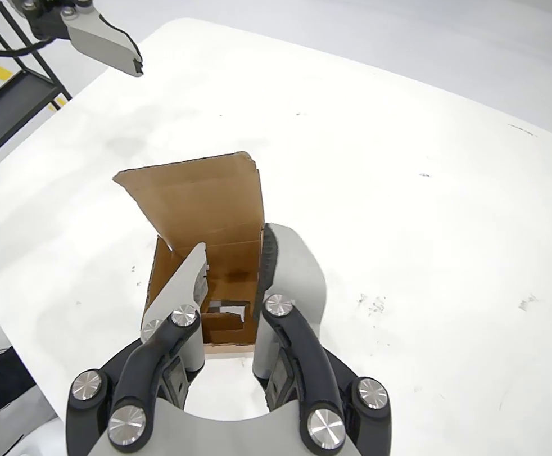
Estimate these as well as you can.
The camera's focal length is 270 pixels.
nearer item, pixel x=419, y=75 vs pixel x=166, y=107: pixel x=166, y=107
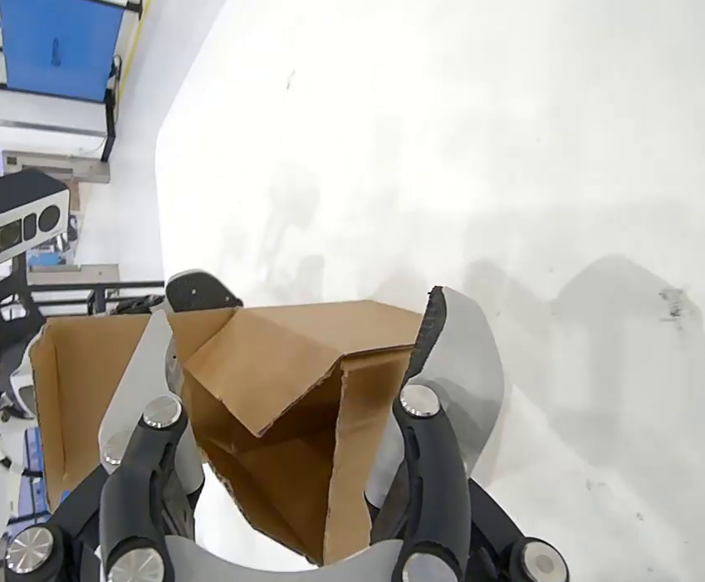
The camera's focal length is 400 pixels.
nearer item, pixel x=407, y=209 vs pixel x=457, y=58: pixel x=457, y=58
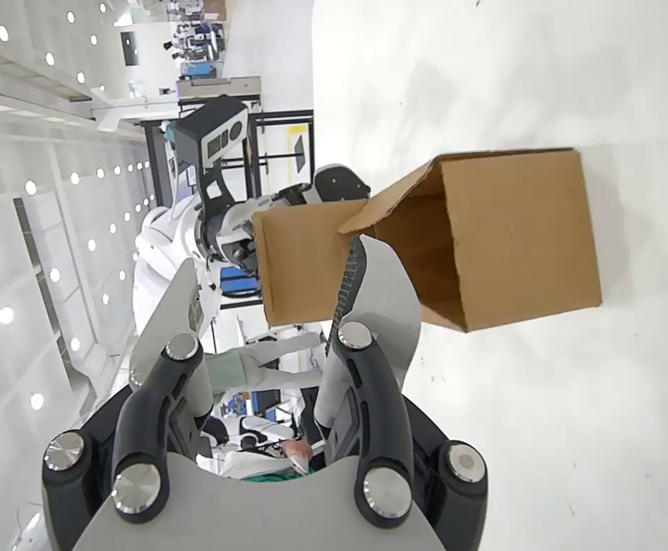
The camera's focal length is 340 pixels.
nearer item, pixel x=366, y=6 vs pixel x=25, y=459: pixel x=366, y=6
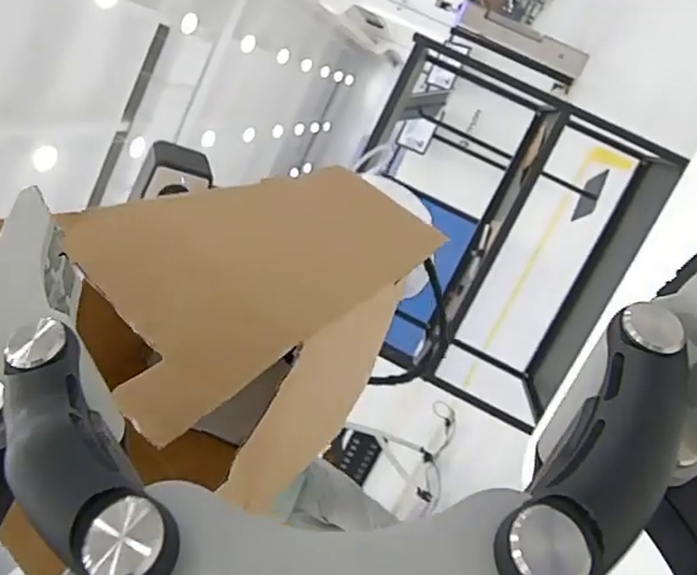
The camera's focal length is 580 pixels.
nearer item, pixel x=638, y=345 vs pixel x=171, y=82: pixel x=638, y=345
